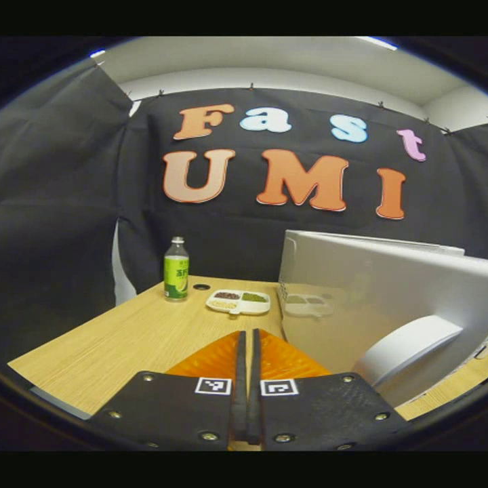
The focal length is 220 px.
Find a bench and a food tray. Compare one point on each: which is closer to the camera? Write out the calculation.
Bench: pixel (131, 339), depth ≈ 32.2 cm
Food tray: pixel (239, 301), depth ≈ 58.0 cm
Compare the depths: 32.2 < 58.0
Closer to the camera: bench
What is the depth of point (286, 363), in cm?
9.7
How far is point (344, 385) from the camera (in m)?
0.065
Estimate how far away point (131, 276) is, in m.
1.011
